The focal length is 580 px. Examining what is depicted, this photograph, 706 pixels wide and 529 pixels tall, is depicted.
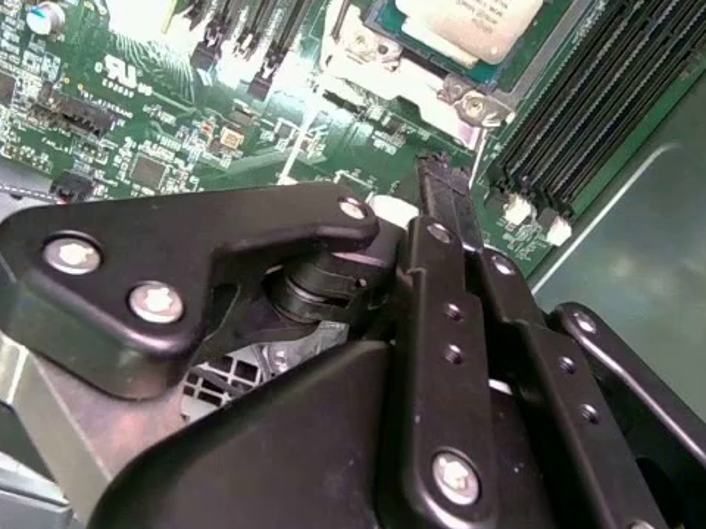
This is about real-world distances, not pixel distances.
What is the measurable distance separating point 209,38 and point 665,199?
0.542ft

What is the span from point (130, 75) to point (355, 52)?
0.269ft

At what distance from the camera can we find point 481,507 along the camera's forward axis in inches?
2.46

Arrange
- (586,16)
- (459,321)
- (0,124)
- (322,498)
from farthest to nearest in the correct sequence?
(0,124) > (586,16) > (459,321) > (322,498)

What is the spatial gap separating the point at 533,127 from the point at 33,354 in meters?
0.185

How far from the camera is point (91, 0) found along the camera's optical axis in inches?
7.66

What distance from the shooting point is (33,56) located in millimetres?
206

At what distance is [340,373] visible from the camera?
8.2 cm

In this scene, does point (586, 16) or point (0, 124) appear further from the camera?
point (0, 124)

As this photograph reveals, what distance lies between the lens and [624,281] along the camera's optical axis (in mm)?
204

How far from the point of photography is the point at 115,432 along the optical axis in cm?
6.9

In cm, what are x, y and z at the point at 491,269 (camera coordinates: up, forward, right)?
(-0.1, 12.4, 3.0)

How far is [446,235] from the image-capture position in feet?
0.406

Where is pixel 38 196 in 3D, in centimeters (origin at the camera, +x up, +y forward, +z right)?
(2.9, 25.4, -13.4)

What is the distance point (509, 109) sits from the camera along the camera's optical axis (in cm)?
20.7

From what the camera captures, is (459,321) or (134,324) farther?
(459,321)

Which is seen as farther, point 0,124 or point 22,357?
point 0,124

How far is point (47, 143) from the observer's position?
22.6 cm

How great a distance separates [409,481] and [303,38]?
6.73 inches

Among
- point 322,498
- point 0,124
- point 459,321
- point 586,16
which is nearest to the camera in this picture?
point 322,498

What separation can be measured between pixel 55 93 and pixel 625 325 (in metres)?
0.219

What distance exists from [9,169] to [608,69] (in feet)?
0.791

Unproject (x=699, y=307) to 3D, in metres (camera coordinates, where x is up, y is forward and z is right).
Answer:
(-0.013, 0.168, 0.104)
